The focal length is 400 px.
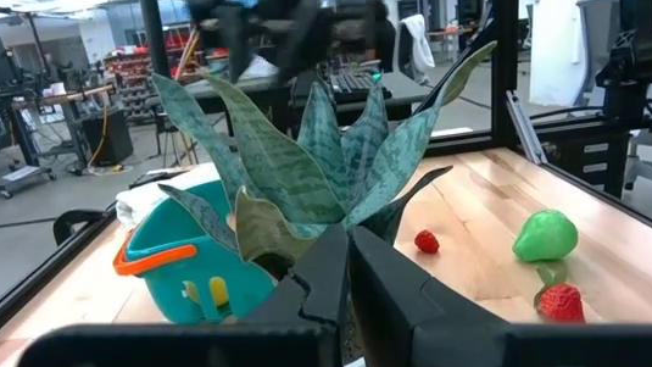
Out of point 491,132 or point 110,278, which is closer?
point 110,278

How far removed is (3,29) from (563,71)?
18.096 ft

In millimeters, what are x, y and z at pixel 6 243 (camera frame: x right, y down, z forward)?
(-2247, 421, 2668)

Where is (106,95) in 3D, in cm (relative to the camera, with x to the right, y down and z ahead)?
(-228.7, -91.3, 397.7)

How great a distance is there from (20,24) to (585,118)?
5.21 meters

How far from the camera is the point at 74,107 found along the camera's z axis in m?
3.93

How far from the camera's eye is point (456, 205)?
566 mm

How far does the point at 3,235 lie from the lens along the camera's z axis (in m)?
2.78

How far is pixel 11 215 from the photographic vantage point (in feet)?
10.23

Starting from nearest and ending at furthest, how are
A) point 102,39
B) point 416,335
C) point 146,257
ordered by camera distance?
point 416,335, point 146,257, point 102,39

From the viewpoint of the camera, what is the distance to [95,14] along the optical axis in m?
4.14

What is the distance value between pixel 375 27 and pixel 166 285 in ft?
1.01

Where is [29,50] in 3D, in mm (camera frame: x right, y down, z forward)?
(-3221, -1443, 4086)

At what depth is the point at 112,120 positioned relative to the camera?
151.40 inches

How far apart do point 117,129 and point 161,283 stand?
411.4 centimetres

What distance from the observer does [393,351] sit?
0.222 feet

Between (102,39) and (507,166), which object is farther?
(102,39)

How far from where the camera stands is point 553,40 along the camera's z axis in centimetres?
340.3

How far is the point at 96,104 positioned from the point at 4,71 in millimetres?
955

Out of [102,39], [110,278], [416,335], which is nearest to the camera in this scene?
[416,335]

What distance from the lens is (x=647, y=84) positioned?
731mm

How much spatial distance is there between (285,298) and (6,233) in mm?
3651

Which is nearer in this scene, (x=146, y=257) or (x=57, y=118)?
(x=146, y=257)
